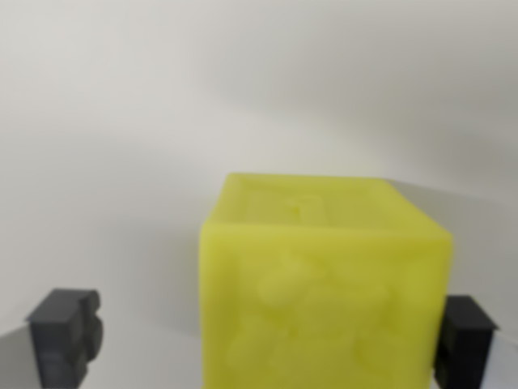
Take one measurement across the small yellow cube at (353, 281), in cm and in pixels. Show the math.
Physical span: about 5.6 cm
Edge pixels: (200, 281), (446, 281)
Apparent span = 446 - 200 = 246 px
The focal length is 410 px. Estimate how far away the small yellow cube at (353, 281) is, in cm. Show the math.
Depth = focal length * physical span / apparent span = 410 * 5.6 / 246 = 9.3 cm
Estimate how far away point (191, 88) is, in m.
0.128
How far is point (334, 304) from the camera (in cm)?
9.3
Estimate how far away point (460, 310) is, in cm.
9.8
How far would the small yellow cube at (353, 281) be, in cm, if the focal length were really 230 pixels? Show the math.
Depth = focal length * physical span / apparent span = 230 * 5.6 / 246 = 5.2 cm
